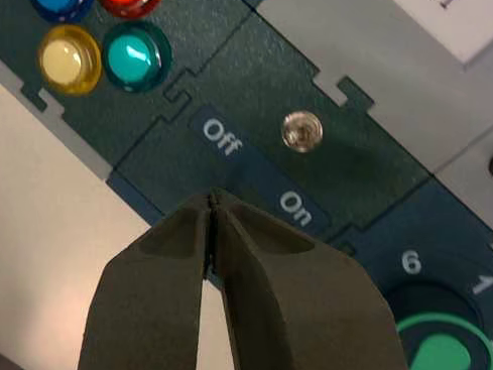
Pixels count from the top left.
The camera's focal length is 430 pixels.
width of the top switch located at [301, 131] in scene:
0.017 m
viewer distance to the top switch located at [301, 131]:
0.180 m
